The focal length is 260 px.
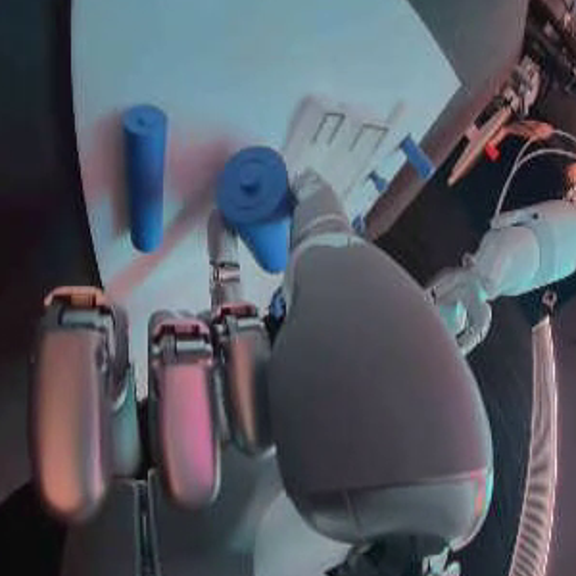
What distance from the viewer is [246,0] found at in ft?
0.220

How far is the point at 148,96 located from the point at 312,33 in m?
0.074

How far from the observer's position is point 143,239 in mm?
93

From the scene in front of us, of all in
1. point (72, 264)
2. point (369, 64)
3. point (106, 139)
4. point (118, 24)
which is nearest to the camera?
point (118, 24)

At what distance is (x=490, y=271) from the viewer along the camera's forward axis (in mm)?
339

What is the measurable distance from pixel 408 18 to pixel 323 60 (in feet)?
0.240

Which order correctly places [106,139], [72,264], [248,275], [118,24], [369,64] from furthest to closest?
1. [248,275]
2. [369,64]
3. [72,264]
4. [106,139]
5. [118,24]

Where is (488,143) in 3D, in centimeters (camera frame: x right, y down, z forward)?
(134.8, -77.0, 131.9)

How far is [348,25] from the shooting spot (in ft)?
0.331

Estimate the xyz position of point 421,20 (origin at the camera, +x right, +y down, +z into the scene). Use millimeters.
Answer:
(92, -145, 125)

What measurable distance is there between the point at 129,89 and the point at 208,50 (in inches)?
1.15

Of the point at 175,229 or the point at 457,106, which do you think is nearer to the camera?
the point at 175,229

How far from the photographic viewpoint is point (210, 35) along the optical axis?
0.069 metres

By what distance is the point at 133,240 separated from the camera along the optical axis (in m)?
0.095

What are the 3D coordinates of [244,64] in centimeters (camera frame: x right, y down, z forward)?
(-1.7, -7.1, 8.6)

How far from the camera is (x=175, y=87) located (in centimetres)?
7.5

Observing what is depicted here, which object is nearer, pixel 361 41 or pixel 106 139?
pixel 106 139

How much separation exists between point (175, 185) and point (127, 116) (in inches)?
1.69

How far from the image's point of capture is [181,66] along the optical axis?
71 mm

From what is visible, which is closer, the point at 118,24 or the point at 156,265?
the point at 118,24

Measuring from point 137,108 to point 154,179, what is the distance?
0.021 meters

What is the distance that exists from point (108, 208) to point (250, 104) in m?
0.072

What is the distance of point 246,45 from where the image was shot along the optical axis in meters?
0.081
